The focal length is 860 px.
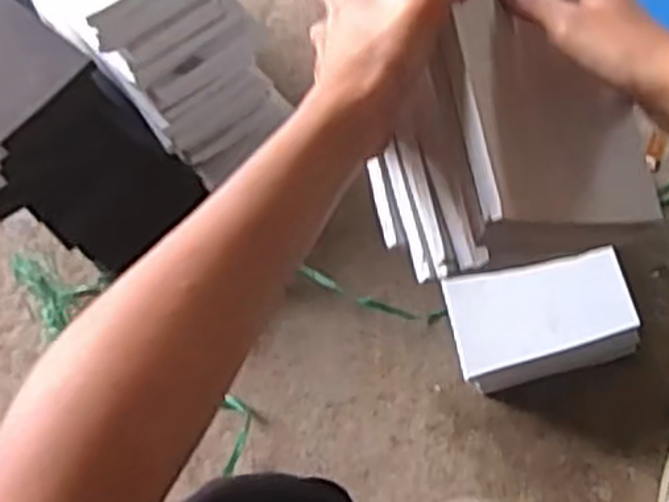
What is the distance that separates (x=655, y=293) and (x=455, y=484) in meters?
0.267

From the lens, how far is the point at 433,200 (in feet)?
1.475

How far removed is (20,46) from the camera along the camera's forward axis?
2.722 ft

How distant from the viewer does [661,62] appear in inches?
14.97

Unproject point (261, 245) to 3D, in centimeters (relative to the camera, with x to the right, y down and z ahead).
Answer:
(-2.5, -0.1, 35.9)

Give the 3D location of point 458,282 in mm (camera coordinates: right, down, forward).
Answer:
(112, 28, 752)

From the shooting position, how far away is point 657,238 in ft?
2.618

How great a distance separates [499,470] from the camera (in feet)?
2.473

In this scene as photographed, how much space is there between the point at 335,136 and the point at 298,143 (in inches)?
0.83

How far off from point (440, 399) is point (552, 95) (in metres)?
0.416

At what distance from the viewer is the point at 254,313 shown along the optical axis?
36.1 centimetres

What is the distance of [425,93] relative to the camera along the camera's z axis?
1.408ft

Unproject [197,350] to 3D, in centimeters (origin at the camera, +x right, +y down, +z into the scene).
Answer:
(-4.6, 3.7, 32.9)

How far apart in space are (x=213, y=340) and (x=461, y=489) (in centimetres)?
48.0

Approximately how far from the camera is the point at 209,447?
2.720 feet

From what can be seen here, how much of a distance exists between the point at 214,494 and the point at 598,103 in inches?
11.27

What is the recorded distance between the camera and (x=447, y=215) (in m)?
0.444

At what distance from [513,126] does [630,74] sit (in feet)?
0.205
